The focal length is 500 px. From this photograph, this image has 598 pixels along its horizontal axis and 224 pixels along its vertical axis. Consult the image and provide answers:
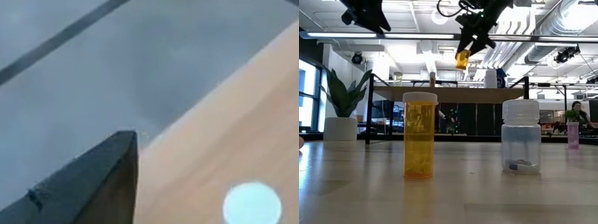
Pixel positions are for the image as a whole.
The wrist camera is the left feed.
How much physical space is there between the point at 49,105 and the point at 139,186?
145.7 cm

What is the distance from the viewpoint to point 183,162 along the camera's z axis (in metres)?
0.319

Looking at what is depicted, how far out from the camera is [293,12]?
5.798ft

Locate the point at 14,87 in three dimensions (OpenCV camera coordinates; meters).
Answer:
(-0.478, -0.091, 1.824)

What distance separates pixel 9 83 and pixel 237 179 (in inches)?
64.88

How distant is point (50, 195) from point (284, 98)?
0.280m

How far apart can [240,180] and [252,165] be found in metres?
0.013

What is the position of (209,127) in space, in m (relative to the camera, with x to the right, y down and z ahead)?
(0.041, 0.010, 0.332)

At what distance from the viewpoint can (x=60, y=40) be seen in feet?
6.369

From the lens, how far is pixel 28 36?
1996 mm

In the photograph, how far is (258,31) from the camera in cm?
174.8

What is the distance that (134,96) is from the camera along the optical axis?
1.671 m

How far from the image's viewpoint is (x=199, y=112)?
34.2 cm

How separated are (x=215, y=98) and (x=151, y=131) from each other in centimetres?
121.7

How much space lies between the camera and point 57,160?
5.171ft

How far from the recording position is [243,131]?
1.061 ft

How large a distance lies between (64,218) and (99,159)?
0.023 meters

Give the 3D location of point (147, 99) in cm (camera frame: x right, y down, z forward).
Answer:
(-0.4, -4.2, 164.8)
